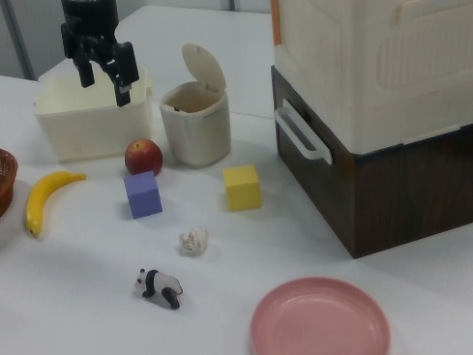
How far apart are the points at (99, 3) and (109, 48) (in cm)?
6.6
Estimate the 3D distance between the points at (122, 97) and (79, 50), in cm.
9.5
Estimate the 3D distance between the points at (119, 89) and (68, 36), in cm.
12.1
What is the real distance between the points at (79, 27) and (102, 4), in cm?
4.6
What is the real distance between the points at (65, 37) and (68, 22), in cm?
8.0
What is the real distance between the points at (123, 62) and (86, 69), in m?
0.125
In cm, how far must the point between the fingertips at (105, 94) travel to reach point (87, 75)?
4.7
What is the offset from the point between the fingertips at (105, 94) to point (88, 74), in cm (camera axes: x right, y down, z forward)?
-3.1, -3.2, 1.6
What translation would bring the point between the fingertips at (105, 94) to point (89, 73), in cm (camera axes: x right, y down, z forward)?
-2.9, -3.4, 1.7
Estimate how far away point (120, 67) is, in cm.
82.5
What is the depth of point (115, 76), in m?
0.850
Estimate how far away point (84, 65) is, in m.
0.921
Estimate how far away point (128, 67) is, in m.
0.832
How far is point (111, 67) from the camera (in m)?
0.851
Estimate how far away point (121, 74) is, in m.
0.832
